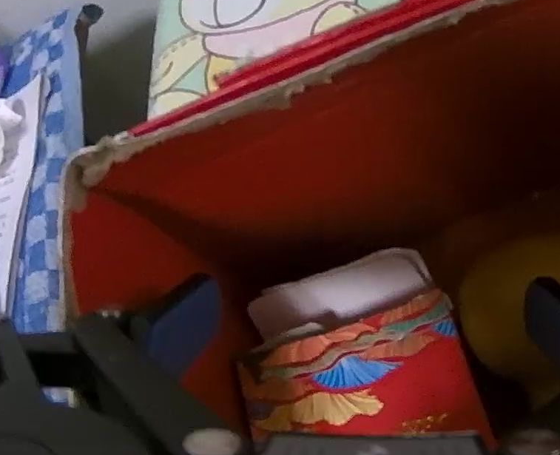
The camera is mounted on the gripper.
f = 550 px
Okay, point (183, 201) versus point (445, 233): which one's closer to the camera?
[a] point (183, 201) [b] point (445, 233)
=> a
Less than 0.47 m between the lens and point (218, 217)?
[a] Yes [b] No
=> a
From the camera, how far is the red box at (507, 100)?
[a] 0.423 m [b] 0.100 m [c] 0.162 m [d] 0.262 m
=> c
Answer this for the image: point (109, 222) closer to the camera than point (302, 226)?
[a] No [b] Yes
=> b
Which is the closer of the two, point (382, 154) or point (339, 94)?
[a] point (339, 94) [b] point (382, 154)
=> a
